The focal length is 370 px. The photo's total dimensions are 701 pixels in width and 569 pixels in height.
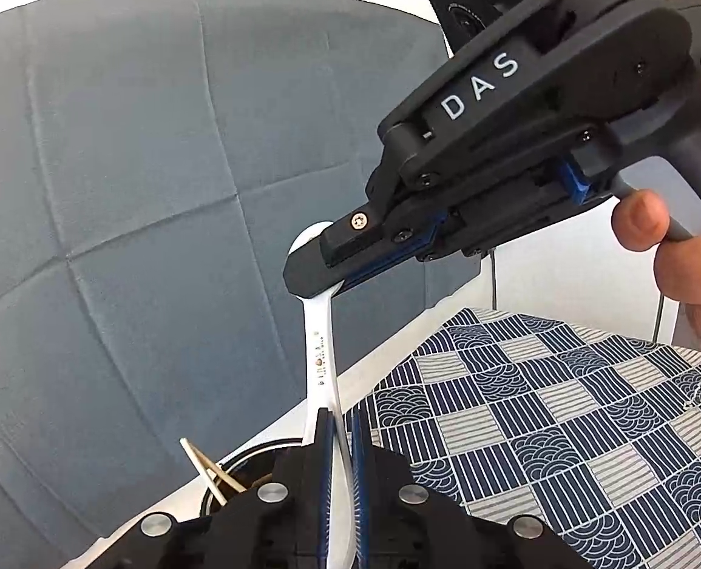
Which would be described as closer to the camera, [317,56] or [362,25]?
[317,56]

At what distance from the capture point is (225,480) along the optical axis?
8.36 inches

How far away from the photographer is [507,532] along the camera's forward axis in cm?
5.9

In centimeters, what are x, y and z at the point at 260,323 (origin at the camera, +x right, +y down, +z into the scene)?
(-11.4, 4.8, 45.8)

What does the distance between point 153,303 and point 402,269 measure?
433 mm

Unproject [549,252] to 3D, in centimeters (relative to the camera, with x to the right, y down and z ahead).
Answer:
(49.2, -9.2, 83.2)

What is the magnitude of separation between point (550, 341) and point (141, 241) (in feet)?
2.038

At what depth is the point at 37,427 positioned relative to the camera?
0.259 meters

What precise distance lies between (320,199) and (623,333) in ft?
2.577

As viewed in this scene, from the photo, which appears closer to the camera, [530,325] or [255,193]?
[255,193]

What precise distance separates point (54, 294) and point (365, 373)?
0.457 meters

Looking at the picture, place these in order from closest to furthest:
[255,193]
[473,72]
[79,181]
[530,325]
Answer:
[473,72], [79,181], [255,193], [530,325]

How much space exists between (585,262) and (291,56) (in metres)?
0.761

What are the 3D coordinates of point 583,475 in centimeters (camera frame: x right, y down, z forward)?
(26.1, 20.0, 31.3)

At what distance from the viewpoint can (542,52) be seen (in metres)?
0.061

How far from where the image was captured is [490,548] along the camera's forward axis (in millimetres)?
58

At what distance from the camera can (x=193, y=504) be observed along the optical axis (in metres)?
0.367

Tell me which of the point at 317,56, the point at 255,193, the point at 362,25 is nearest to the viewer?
the point at 255,193

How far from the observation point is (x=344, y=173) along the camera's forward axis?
1.762 ft

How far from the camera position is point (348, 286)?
140 mm

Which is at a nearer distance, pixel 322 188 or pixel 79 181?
pixel 79 181

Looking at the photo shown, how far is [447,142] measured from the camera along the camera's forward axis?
79 mm
